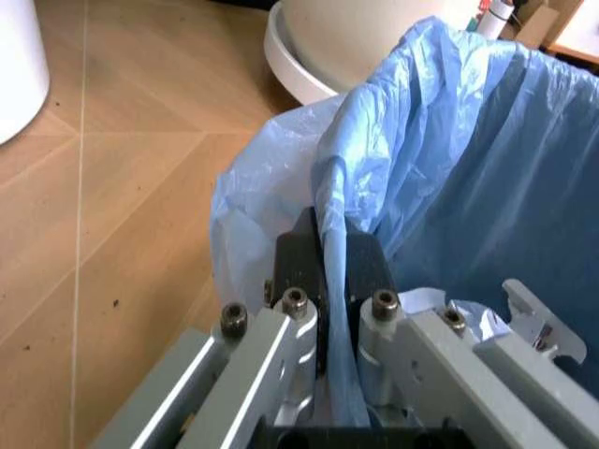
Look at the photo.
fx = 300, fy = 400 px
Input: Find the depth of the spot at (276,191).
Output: 162 millimetres
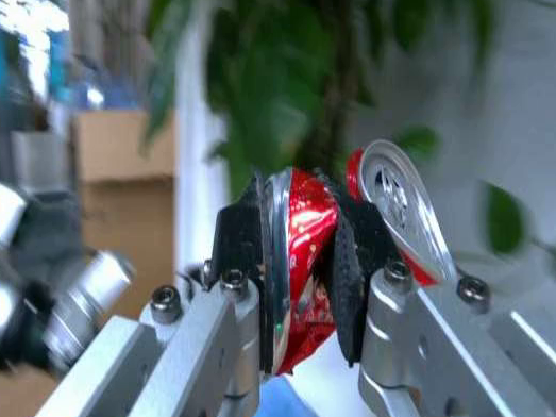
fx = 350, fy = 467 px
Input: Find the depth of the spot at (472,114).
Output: 844 millimetres
